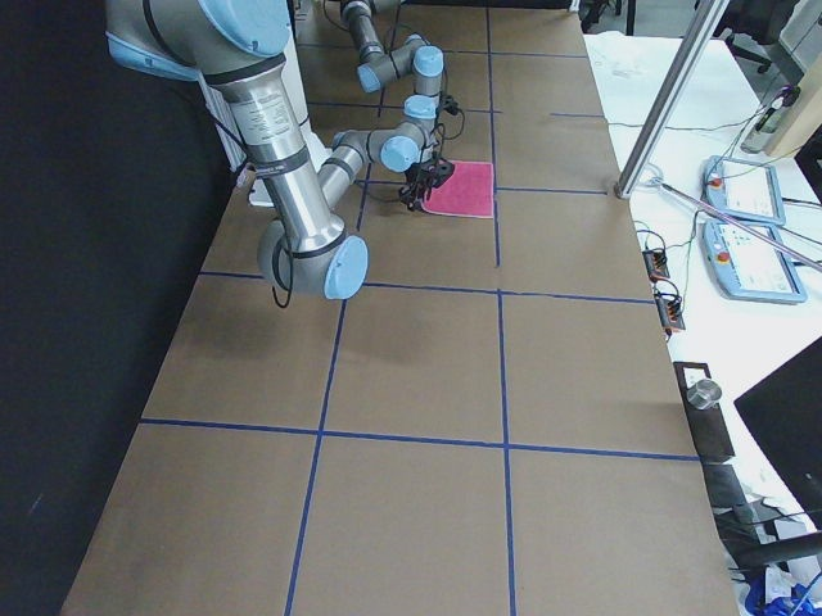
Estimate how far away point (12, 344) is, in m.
0.780
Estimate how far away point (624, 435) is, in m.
1.017
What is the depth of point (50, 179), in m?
0.826
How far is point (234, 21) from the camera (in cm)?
56.4
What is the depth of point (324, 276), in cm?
82.7
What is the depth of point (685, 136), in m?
1.781
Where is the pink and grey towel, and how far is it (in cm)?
(468, 190), 144.8 cm
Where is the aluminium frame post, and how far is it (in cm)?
(647, 140), 126.3 cm
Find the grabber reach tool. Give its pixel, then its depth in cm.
(650, 176), 163.1 cm
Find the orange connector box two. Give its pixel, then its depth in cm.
(668, 304), 129.2 cm
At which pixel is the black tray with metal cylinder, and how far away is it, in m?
(709, 426), 1.067 m
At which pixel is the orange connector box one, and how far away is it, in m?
(656, 262), 1.371 m
